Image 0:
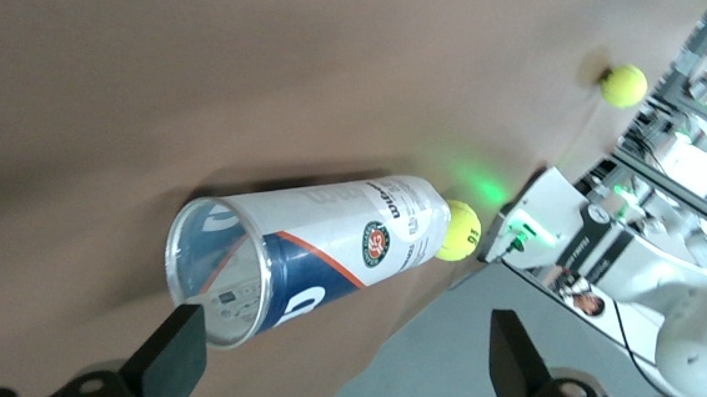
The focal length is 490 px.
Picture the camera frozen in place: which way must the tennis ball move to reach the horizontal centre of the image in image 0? Left
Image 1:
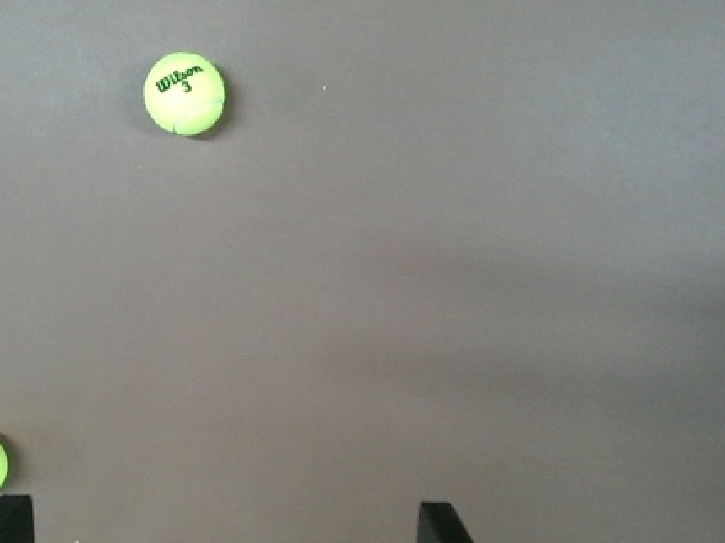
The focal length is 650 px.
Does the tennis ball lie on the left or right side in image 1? Left
